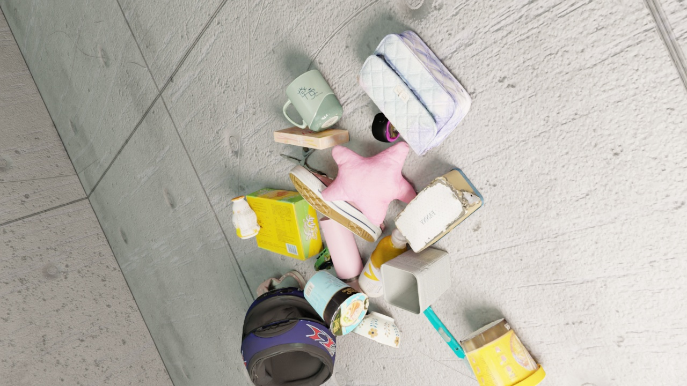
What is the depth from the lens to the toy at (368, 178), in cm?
98.1
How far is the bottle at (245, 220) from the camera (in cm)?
128.1
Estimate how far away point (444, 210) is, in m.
0.881
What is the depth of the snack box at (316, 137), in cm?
107.5
